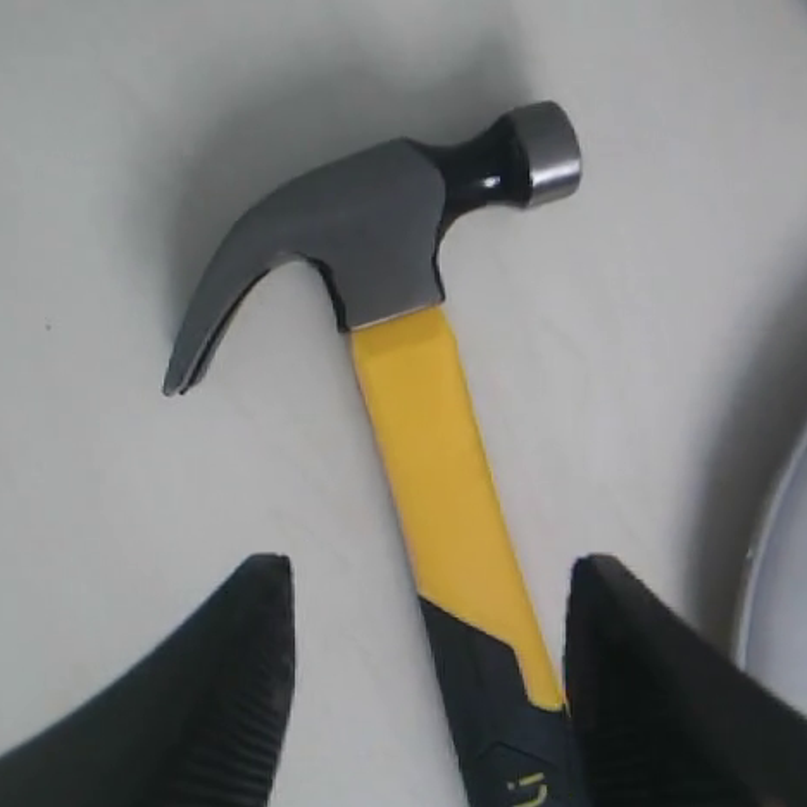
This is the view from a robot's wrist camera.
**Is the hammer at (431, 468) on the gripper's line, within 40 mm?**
Yep

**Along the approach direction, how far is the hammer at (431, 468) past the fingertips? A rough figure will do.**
78 mm

